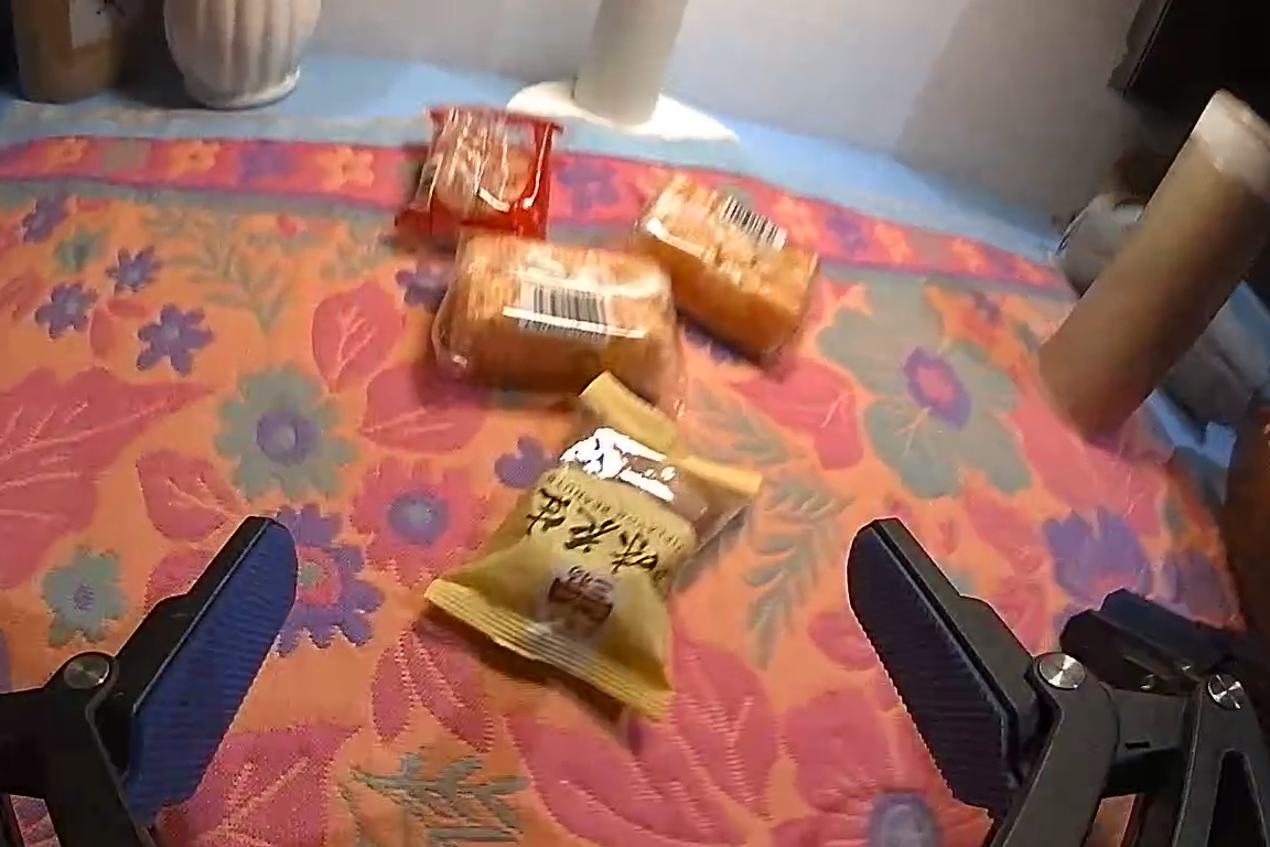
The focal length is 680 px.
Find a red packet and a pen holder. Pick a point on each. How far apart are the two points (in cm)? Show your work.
Red packet: pixel (487, 174), depth ≈ 26.9 cm
Pen holder: pixel (75, 4), depth ≈ 28.9 cm
Difference in the image plane ≈ 28.7 cm
Depth difference = 28.9 - 26.9 = 2.0 cm
Distance = √(difference in the image plane² + depth difference²) = √(28.7² + 2.0²) = 28.8 cm
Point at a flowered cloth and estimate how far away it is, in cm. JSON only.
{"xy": [7, 389], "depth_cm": 17.6}
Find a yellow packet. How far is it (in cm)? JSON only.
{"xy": [598, 550], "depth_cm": 16.5}
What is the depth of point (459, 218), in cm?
26.4
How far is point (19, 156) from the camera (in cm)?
25.4
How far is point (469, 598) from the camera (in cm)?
16.6
